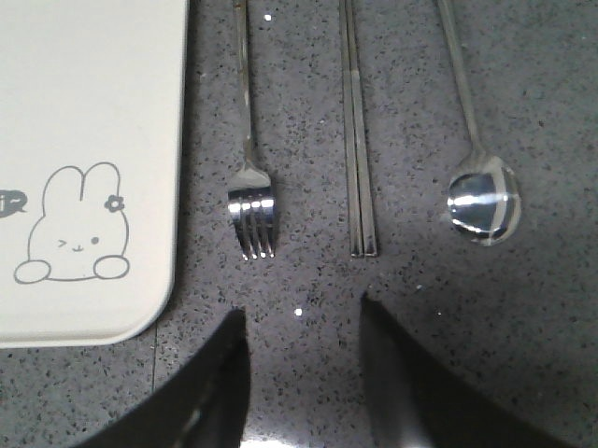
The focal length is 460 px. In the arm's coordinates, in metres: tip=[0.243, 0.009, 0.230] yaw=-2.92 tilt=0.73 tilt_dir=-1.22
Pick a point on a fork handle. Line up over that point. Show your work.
Fork handle: pixel (246, 97)
Going straight down, the gripper lands at: (336, 362)
Error right in the picture ≈ -0.046 m
Error up in the picture ≈ 0.154 m
Picture right, in the arm's axes = (cos(yaw), sin(yaw)) = (cos(-2.92), sin(-2.92)) = (-0.976, -0.220)
Picture up, in the arm's axes = (-sin(yaw), cos(yaw)) = (0.220, -0.976)
Move = error right × picture right + error up × picture up = -0.046 × (-0.976, -0.220) + 0.154 × (0.220, -0.976) = (0.079, -0.140) m
Target = tip + move = (0.243, 0.009) + (0.079, -0.140) = (0.322, -0.131) m
Distance to move = √(0.079² + (-0.140)²) = 0.161 m
Lined up already (within 0.02 m)? 0.161 ≥ 0.02, so no
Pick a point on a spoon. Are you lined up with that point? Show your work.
Spoon: pixel (484, 201)
Going straight down, the gripper lands at: (336, 362)
Error right in the picture ≈ 0.082 m
Error up in the picture ≈ 0.079 m
Picture right, in the arm's axes = (cos(yaw), sin(yaw)) = (cos(-2.92), sin(-2.92)) = (-0.976, -0.220)
Picture up, in the arm's axes = (-sin(yaw), cos(yaw)) = (0.220, -0.976)
Move = error right × picture right + error up × picture up = 0.082 × (-0.976, -0.220) + 0.079 × (0.220, -0.976) = (-0.063, -0.095) m
Target = tip + move = (0.243, 0.009) + (-0.063, -0.095) = (0.180, -0.086) m
Distance to move = √((-0.063)² + (-0.095)²) = 0.114 m
Lined up (within 0.02 m)? 0.114 ≥ 0.02, so no
